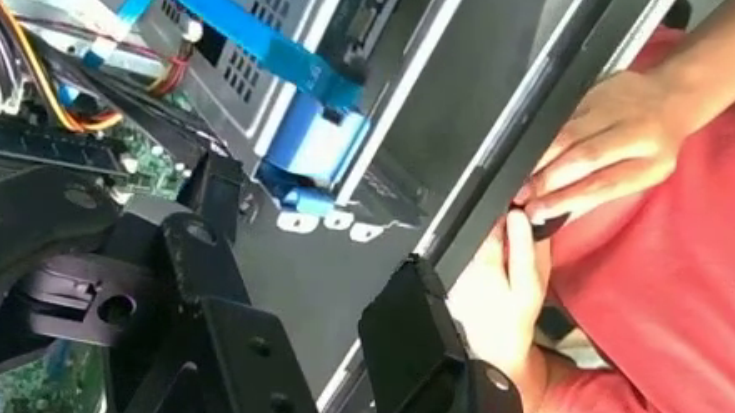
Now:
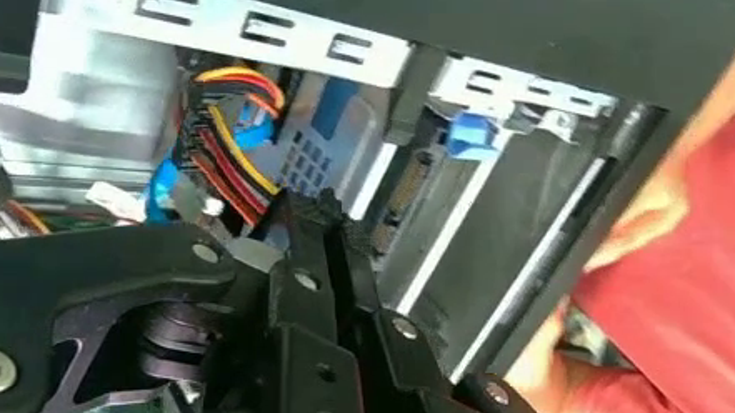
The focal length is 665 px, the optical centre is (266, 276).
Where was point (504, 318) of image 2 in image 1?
[485, 162]
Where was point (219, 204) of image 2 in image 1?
[199, 28]
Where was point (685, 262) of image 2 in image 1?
[671, 257]
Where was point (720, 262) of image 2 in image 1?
[706, 257]
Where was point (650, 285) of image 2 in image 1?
[635, 281]
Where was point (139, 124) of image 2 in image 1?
out of view
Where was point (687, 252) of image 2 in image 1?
[673, 247]
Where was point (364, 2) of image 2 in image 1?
out of view
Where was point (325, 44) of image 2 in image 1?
out of view
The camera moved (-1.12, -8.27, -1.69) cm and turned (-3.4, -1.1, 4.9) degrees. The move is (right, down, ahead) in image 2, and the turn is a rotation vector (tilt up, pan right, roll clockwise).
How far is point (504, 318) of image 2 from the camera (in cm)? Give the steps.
In image 1: (485, 162)
Lens distortion: small
Without the rotation = (485, 162) rotated by (3.4, 1.1, -4.9) degrees = (490, 101)
Shift in y = 101 - 318 = -217 px
Pixels from centre = 101 - 276 = -175 px
Depth = (focal length * move down - pixels from centre * move ahead) / shift = (665 * (-8.27) - (-175) * (-1.69)) / (-217) = (-5499.55 - 295.75) / (-217) = -5795.3 / (-217) = 26.7 cm
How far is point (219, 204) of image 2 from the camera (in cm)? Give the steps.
In image 1: (199, 28)
Lens distortion: small
Without the rotation = (199, 28) rotated by (3.4, 1.1, -4.9) degrees = (187, -11)
Shift in y = -11 - 204 = -215 px
Pixels from centre = -11 - 276 = -287 px
Depth = (focal length * move down - pixels from centre * move ahead) / shift = (665 * (-8.27) - (-287) * (-1.69)) / (-215) = (-5499.55 - 485.03) / (-215) = -5984.58 / (-215) = 27.8 cm
